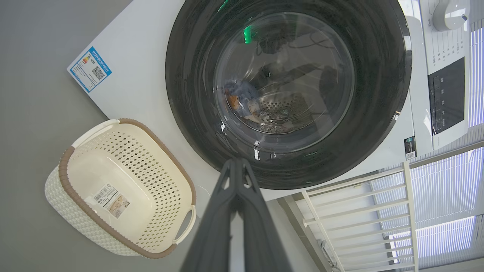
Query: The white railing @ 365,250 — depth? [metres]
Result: Around 1.423 m.
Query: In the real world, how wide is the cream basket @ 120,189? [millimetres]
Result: Best guess: 283 mm.
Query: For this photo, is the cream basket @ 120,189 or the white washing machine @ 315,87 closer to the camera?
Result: That would be the white washing machine.
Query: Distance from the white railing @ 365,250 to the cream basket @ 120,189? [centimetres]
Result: ~180.5 cm
